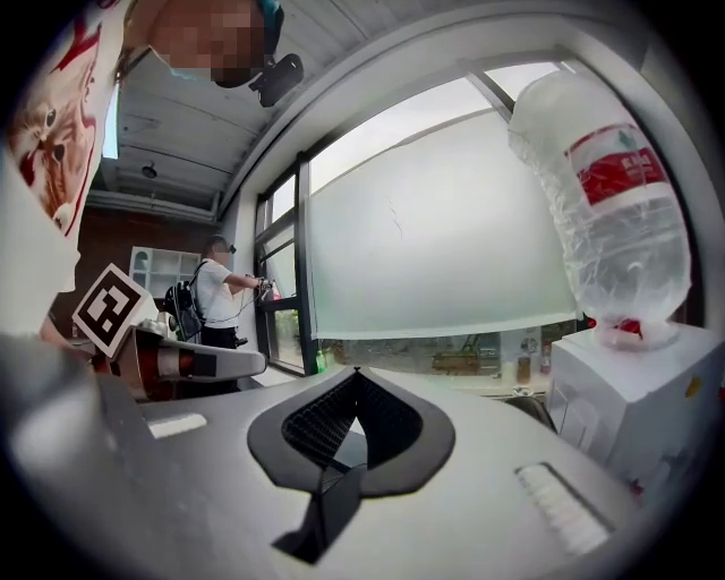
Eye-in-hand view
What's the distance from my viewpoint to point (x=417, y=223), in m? 0.870 meters
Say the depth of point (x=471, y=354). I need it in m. 0.773 meters
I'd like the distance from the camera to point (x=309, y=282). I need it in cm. 131.9 centimeters
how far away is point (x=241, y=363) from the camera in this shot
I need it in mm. 126 millimeters
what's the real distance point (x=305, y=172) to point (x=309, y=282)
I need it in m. 1.065 meters
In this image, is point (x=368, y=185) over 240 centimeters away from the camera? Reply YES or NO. NO
